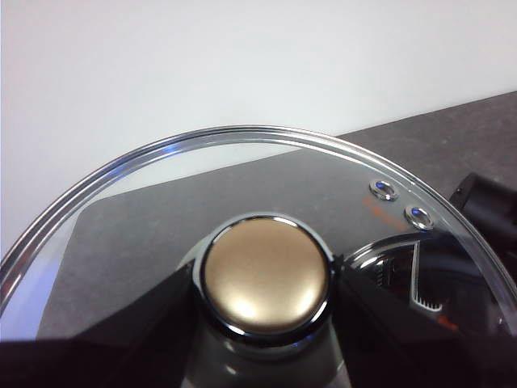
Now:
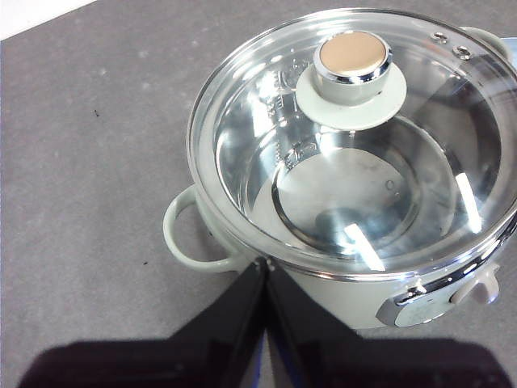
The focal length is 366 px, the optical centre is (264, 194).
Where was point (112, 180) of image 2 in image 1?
hidden
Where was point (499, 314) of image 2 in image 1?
out of view
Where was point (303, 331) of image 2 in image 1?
on the gripper
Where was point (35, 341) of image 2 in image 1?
out of view
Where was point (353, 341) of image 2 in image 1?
on the gripper
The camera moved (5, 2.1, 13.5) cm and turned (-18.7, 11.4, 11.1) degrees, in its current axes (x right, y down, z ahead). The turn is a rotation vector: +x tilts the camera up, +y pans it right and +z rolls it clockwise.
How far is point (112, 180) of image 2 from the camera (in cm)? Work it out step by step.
In image 1: hidden, so can't triangulate
Depth ≈ 44.6 cm
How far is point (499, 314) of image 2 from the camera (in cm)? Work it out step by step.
In image 1: out of view, so can't triangulate
Depth ≈ 31.1 cm
